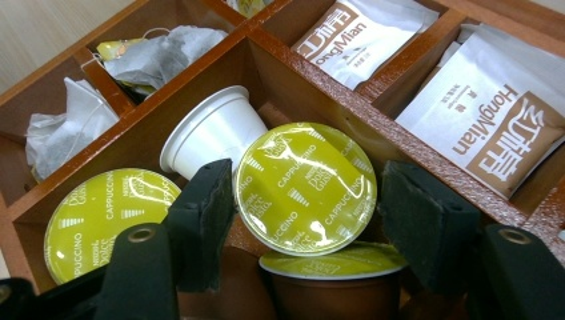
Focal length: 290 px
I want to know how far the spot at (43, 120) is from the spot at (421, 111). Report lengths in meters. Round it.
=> 0.18
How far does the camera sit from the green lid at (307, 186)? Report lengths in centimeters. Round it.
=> 11
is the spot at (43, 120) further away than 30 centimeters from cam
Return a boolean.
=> False
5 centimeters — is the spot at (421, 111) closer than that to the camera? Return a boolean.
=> False
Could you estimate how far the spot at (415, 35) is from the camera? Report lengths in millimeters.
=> 126
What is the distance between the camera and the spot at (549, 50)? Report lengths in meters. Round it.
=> 0.10
